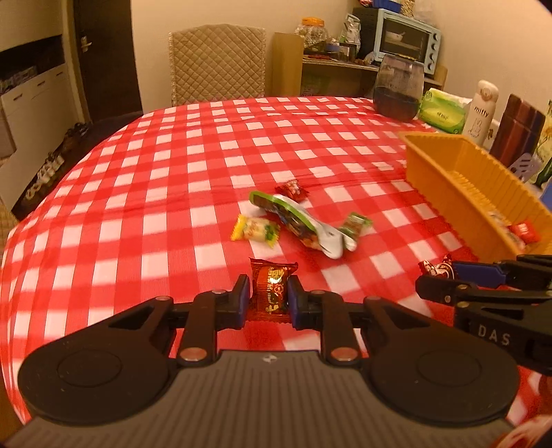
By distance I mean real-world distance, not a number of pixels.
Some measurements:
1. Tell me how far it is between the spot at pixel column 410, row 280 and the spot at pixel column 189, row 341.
approximately 22.6 centimetres
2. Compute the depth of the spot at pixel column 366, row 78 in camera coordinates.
approximately 122.8 centimetres
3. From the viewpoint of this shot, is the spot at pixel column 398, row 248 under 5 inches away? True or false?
false
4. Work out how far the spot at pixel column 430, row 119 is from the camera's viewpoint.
approximately 56.7 centimetres
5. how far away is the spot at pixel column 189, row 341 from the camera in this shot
approximately 6.5 centimetres
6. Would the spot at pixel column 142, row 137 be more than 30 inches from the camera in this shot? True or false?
false
